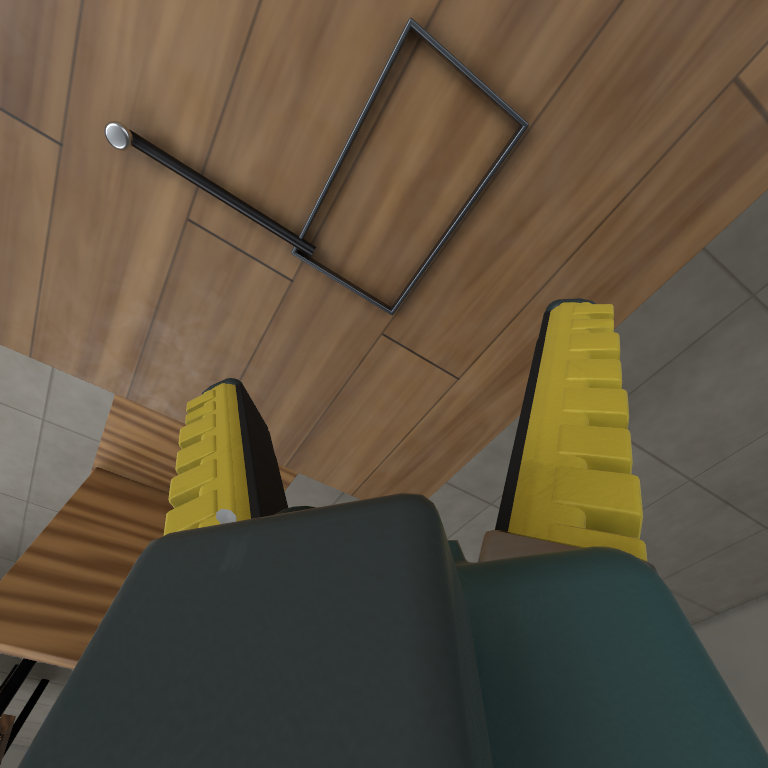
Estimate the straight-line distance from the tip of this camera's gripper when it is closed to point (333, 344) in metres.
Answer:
0.349

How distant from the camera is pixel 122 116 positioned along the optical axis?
352 mm

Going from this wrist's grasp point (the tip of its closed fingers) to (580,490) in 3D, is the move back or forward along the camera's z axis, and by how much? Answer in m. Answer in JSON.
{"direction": "back", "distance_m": 0.076}

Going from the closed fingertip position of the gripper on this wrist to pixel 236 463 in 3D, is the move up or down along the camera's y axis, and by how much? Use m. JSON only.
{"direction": "down", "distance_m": 0.024}

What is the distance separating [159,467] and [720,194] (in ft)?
3.720

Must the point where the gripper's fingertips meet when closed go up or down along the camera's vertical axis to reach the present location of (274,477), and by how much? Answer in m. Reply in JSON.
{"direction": "down", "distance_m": 0.032}

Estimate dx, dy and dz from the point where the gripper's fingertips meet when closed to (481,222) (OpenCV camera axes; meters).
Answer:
(0.097, -0.163, 0.256)

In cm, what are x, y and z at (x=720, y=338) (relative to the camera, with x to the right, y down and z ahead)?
(111.8, -15.1, 128.7)

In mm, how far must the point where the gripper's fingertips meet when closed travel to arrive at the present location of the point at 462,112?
322

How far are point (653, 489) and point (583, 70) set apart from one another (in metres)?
1.862

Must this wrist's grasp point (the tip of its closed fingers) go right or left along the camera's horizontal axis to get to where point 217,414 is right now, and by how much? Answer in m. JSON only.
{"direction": "left", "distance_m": 0.056}

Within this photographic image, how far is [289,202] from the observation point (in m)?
0.391

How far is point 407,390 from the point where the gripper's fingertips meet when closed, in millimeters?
379

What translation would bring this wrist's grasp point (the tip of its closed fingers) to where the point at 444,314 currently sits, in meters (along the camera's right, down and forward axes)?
(0.068, -0.078, 0.314)

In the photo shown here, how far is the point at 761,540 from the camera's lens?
1902mm

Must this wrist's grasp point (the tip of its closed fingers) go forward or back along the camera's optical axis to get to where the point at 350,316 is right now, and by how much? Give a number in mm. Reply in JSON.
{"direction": "forward", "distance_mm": 318}

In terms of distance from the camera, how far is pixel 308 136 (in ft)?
1.177

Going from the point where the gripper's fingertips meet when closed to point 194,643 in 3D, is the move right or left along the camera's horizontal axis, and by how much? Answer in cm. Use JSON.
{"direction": "left", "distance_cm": 1.7}

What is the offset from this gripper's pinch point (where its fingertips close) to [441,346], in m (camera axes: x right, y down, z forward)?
(0.069, -0.043, 0.339)

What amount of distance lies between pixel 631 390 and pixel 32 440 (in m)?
2.367
